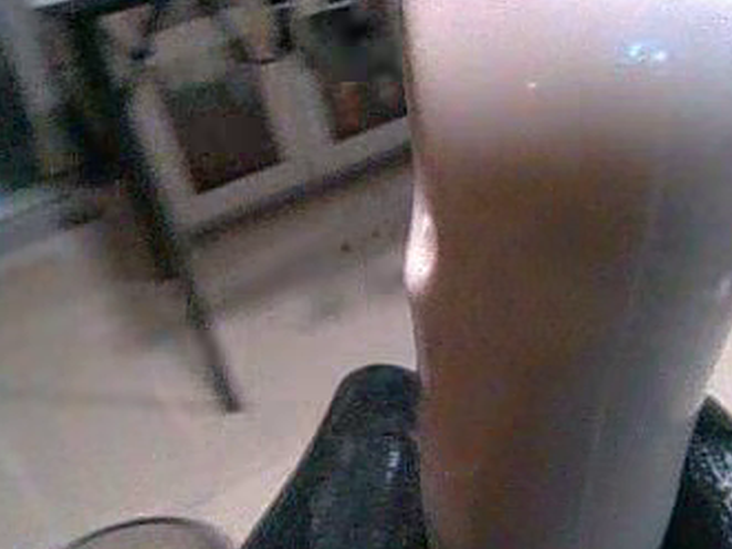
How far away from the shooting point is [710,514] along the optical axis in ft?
0.204

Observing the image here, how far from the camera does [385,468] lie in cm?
6.5

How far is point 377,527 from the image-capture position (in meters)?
0.061

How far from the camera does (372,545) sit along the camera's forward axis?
60mm

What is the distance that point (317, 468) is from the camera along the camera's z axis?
0.223ft

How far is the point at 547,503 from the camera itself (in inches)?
2.21

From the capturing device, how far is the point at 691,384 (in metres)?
0.054
